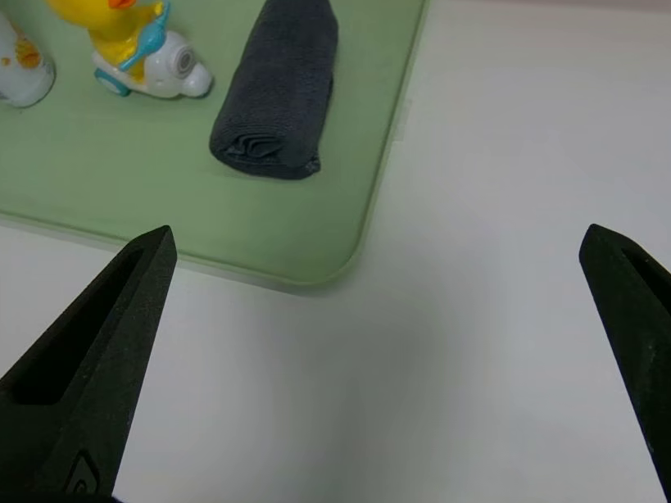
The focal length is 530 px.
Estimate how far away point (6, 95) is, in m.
0.378
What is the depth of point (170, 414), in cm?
30.9
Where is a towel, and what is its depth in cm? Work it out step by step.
Position in the image: (269, 124)
Edge pixels: (238, 68), (332, 82)
Apparent span = √((332 − 238)² + (82 − 68)²) = 95 px
Real span ≈ 5.5 cm
Distance = focal length × real span ÷ apparent span = 530 × 5.5 ÷ 95 = 30.7 cm
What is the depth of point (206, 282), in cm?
32.8
